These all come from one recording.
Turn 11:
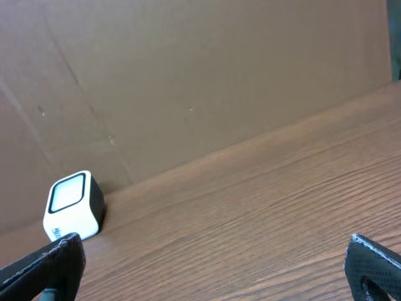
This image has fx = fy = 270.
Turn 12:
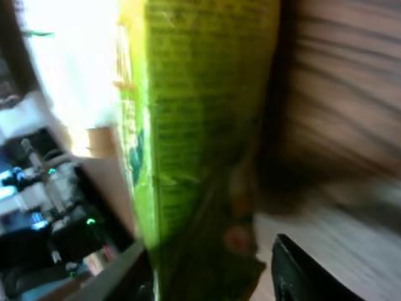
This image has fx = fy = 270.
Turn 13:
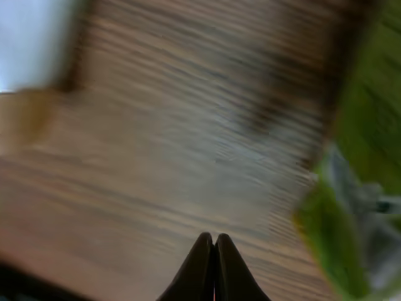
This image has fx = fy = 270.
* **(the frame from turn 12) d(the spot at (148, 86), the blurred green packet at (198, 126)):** 1.6 centimeters
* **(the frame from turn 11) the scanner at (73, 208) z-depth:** 49.6 centimeters
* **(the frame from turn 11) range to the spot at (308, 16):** 54.4 centimeters
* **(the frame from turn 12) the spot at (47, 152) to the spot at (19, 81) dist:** 277.5 centimeters
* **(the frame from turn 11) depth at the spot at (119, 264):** 40.9 centimeters
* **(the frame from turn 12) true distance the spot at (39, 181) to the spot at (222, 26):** 299.9 centimeters
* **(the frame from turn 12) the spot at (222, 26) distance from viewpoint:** 6.6 centimeters
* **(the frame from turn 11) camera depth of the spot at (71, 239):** 9.0 centimeters
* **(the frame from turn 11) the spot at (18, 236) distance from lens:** 63.4 centimeters
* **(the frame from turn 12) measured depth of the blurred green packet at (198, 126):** 7.1 centimeters
